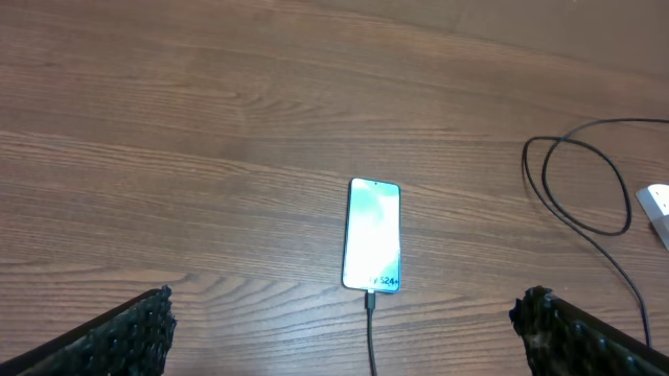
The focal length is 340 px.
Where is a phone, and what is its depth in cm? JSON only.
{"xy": [372, 273], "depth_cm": 44.5}
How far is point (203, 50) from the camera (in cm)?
55.5
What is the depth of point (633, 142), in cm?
67.0
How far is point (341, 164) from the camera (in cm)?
51.2
